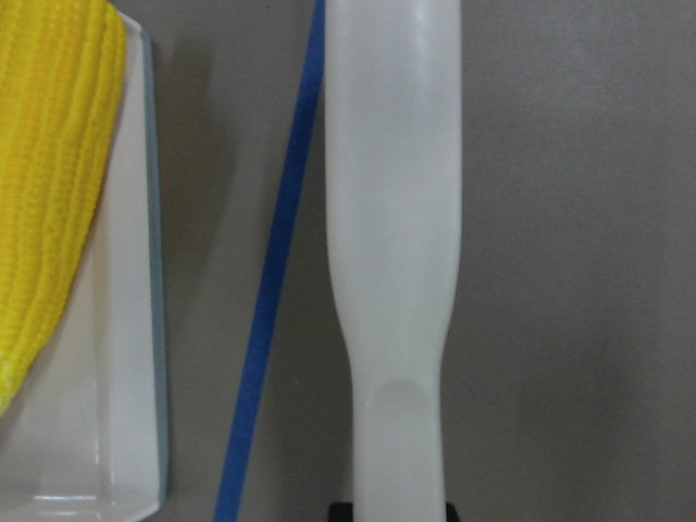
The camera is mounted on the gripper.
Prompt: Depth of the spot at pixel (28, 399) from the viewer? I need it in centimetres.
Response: 22.3 centimetres

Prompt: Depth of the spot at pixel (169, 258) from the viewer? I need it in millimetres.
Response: 228 millimetres

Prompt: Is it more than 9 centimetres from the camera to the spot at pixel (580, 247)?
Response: yes

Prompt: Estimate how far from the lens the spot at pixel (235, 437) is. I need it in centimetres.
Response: 21.3 centimetres

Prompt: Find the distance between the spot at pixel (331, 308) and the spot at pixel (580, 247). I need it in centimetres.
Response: 10.9 centimetres

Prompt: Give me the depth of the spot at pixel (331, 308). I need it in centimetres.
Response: 21.8 centimetres

